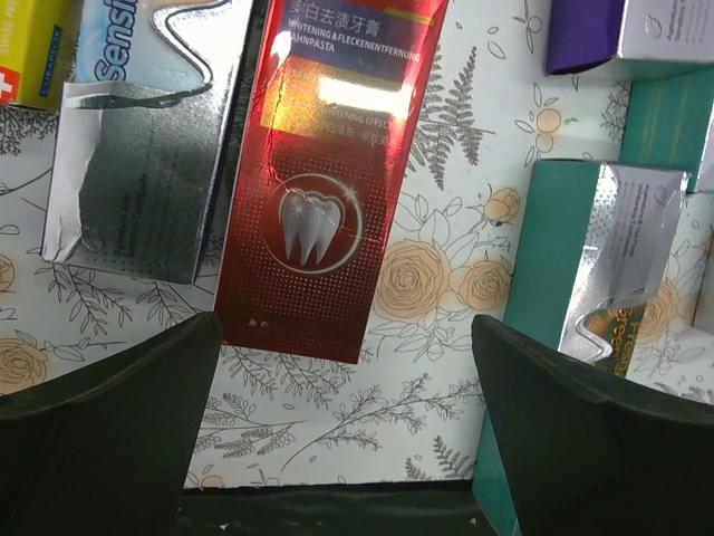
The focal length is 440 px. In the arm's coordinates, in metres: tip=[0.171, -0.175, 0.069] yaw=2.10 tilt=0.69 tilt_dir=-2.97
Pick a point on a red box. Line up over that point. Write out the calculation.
Red box: at (346, 64)
Going straight down, the gripper lands at: (337, 316)
Offset right in the image ≈ 0.002 m
Offset up in the image ≈ 0.083 m
Image right, in the arm's axes = (cos(yaw), sin(yaw)) = (cos(2.10), sin(2.10)) = (-0.505, 0.863)
Image up, in the arm's axes = (-sin(yaw), cos(yaw)) = (-0.863, -0.505)
Move = offset right * image right + offset up * image up = 0.002 * (-0.505, 0.863) + 0.083 * (-0.863, -0.505) = (-0.073, -0.040) m
Target = tip + move = (0.171, -0.175) + (-0.073, -0.040) = (0.098, -0.215) m
Distance to move = sqrt((-0.073)^2 + (-0.040)^2) = 0.083 m
Lined up before the move (within 0.02 m)? 0.083 >= 0.02, so no
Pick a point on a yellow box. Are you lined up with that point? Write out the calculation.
Yellow box: at (38, 28)
Going straight down, the gripper lands at: (337, 316)
Offset right in the image ≈ -0.086 m
Offset up in the image ≈ 0.092 m
Image right, in the arm's axes = (cos(yaw), sin(yaw)) = (cos(2.10), sin(2.10)) = (-0.505, 0.863)
Image up, in the arm's axes = (-sin(yaw), cos(yaw)) = (-0.863, -0.505)
Move = offset right * image right + offset up * image up = -0.086 * (-0.505, 0.863) + 0.092 * (-0.863, -0.505) = (-0.036, -0.121) m
Target = tip + move = (0.171, -0.175) + (-0.036, -0.121) = (0.135, -0.296) m
Distance to move = sqrt((-0.036)^2 + (-0.121)^2) = 0.126 m
Lined up (within 0.02 m)? 0.126 >= 0.02, so no
